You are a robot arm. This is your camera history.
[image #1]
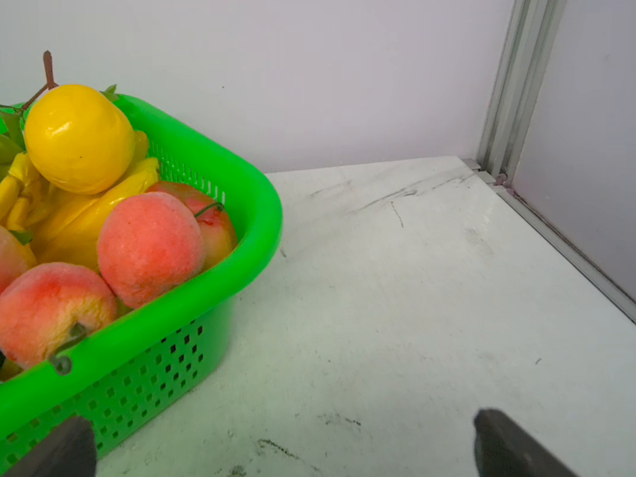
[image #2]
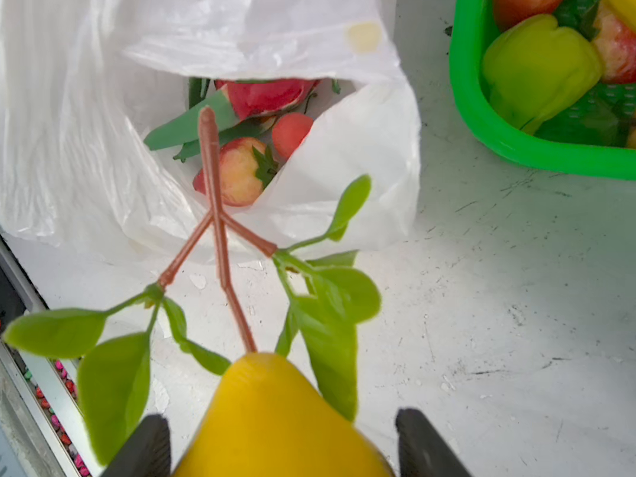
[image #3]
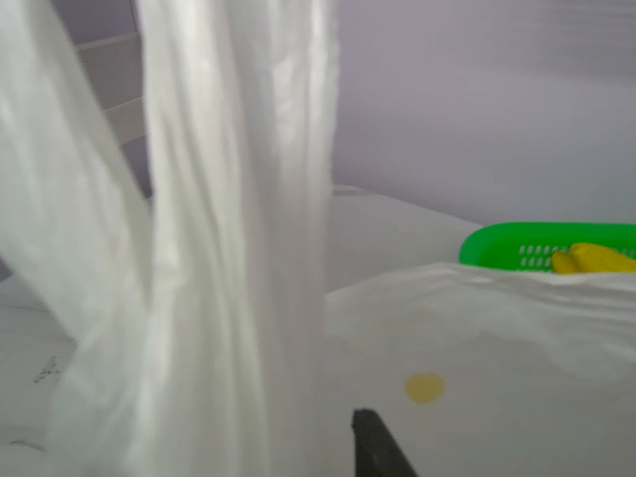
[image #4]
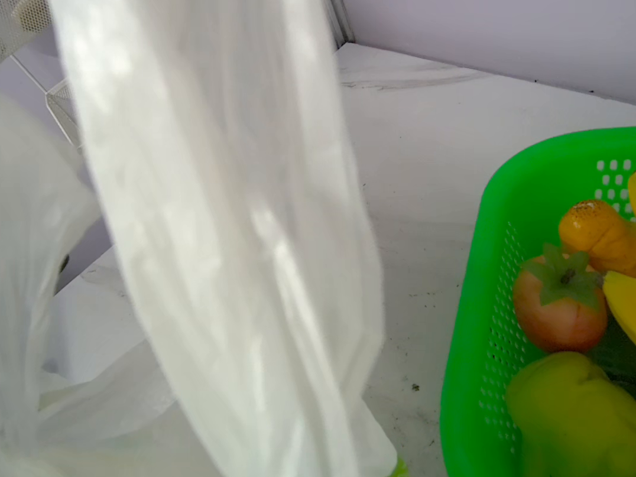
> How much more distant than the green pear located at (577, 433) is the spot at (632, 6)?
145 millimetres.
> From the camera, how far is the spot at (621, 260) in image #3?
325 millimetres.
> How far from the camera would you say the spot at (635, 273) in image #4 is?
282 millimetres.
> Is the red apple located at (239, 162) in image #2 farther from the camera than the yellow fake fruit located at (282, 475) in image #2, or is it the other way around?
The red apple.
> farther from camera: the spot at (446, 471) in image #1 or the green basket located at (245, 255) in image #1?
The spot at (446, 471) in image #1.
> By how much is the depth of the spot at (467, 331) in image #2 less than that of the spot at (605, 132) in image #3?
155 millimetres.
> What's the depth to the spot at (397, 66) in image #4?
625 millimetres.
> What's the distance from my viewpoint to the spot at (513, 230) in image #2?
323 millimetres.
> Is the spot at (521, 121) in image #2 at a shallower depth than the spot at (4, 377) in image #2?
Yes.
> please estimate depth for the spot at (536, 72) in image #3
474 millimetres.
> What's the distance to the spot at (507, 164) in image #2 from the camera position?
332 millimetres.
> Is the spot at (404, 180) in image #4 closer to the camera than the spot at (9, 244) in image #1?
No.
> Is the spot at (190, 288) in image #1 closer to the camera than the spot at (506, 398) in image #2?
Yes.
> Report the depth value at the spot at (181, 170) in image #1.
255 millimetres.
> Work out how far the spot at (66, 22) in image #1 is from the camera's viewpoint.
310 millimetres.
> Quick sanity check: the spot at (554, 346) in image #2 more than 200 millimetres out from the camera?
Yes.
